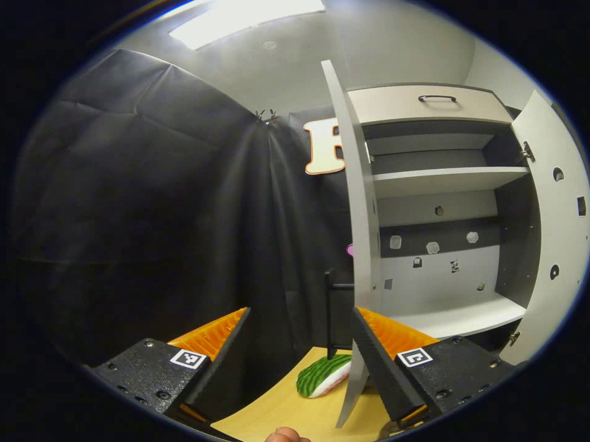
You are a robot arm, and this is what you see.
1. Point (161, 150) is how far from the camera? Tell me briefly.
About 38.6cm.
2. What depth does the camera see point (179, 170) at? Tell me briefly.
About 45.2cm.
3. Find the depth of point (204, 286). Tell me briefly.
I'd estimate 49.6cm.
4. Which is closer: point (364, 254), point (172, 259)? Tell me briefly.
Point (364, 254), I think.
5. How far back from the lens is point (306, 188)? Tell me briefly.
Close to 84.5cm.
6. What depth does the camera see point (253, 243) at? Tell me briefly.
It's roughly 76.7cm from the lens.
